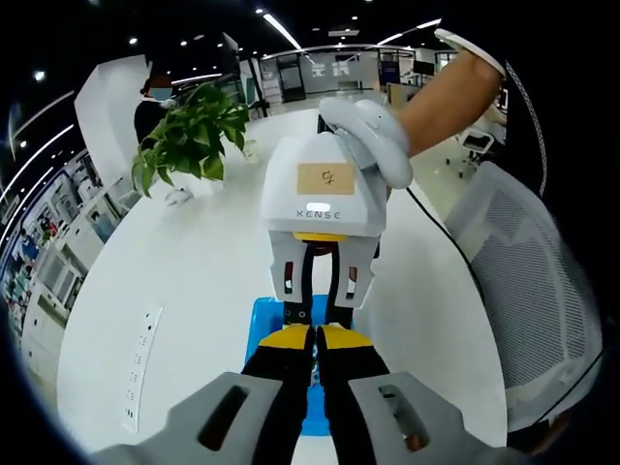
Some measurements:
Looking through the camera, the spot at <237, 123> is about 47 cm away.
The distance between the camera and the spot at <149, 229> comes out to 52 cm.
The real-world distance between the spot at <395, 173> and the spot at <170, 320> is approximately 41 cm.
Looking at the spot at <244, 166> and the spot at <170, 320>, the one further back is the spot at <244, 166>.
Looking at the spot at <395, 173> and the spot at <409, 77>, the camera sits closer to the spot at <395, 173>.
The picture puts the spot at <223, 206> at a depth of 52 cm.
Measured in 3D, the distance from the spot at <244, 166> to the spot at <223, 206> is 26 cm.
